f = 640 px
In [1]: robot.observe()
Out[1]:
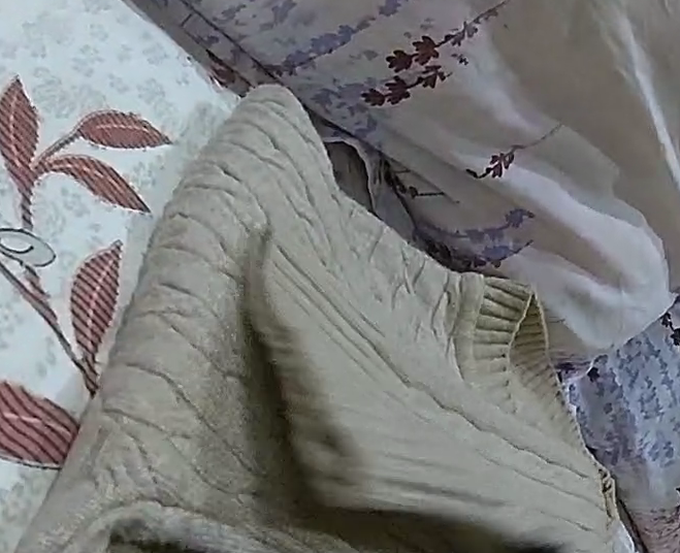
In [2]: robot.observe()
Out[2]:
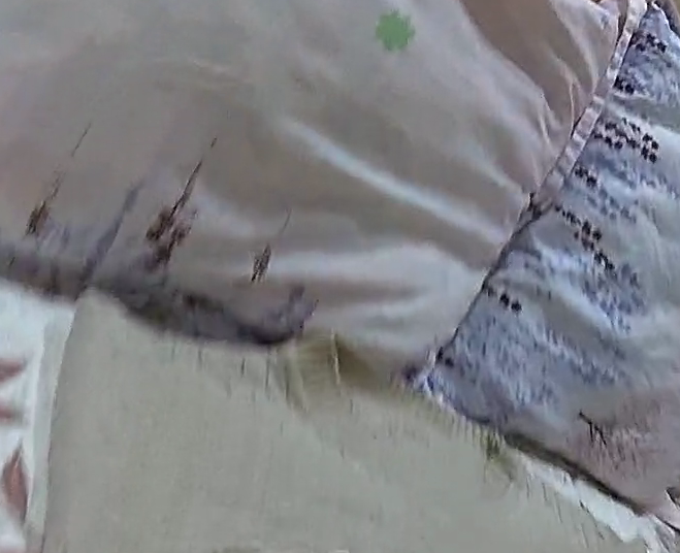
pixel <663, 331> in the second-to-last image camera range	37.6cm
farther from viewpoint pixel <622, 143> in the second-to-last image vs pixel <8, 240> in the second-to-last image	pixel <622, 143> in the second-to-last image
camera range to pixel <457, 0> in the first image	20.0cm
